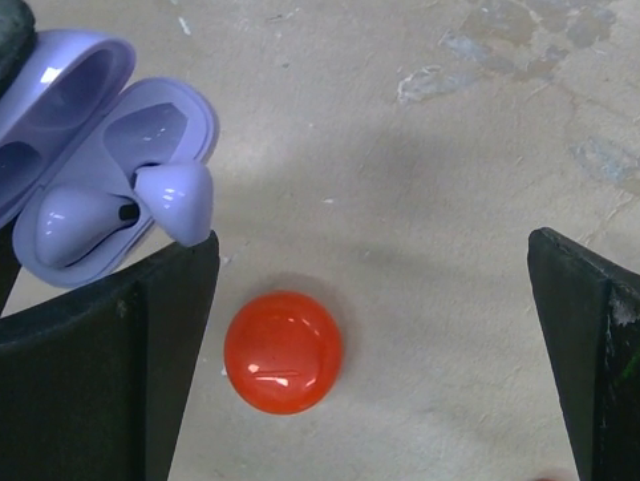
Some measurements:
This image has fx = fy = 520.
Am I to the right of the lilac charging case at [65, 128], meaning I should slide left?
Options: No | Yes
Yes

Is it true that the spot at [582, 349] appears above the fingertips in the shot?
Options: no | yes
no

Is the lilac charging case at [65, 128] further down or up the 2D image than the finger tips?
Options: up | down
up

